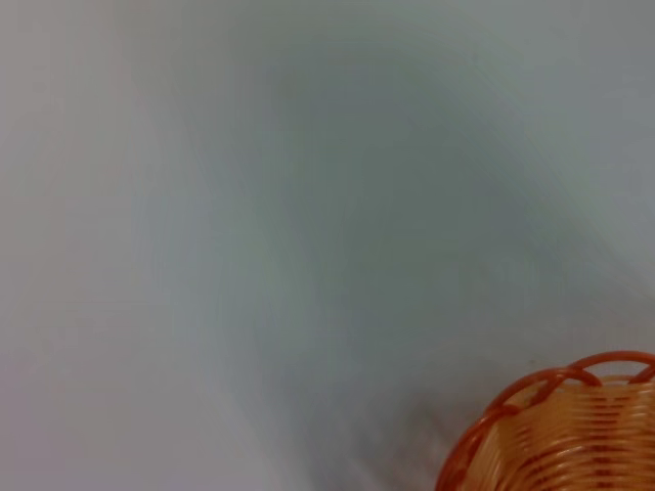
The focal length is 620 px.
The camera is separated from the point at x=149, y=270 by 21.7 cm.
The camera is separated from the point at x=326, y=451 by 20.4 cm.
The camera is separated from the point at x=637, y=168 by 26.4 cm.
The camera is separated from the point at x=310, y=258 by 22.7 cm.
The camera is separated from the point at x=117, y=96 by 23.9 cm.
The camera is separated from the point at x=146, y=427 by 20.0 cm.
